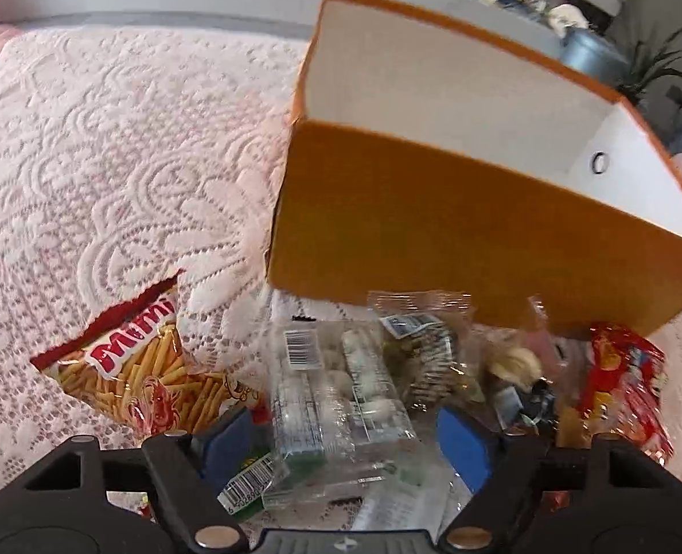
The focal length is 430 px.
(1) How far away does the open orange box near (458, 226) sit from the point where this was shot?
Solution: 0.195 m.
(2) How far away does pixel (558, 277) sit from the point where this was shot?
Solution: 0.219 m.
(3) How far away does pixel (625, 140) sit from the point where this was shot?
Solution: 0.322 m.
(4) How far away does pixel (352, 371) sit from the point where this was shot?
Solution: 0.194 m.
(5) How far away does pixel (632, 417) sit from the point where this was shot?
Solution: 0.180 m.
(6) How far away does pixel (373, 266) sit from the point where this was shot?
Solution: 0.221 m.
